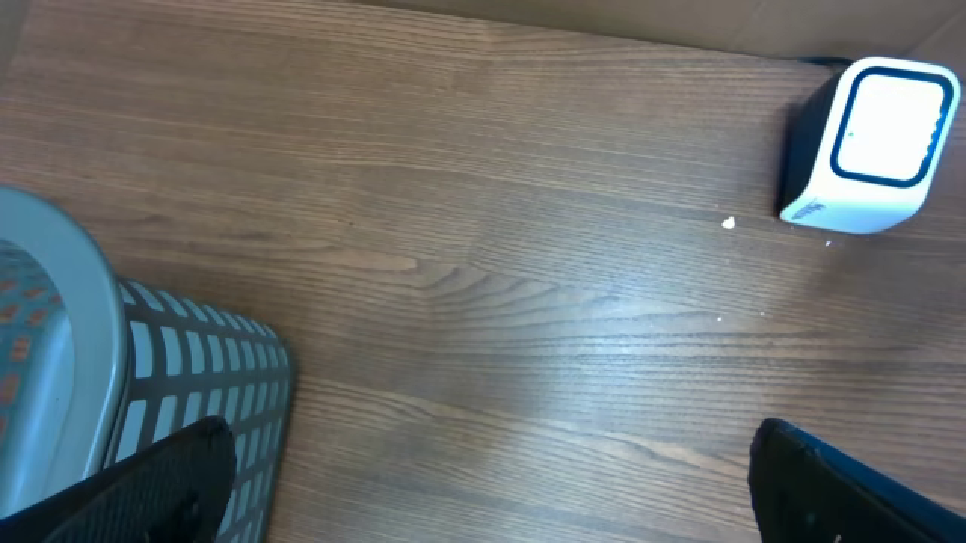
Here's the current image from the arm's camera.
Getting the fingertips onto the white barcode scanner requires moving 30.0 centimetres to the right, 0.5 centimetres up and 31.9 centimetres forward.
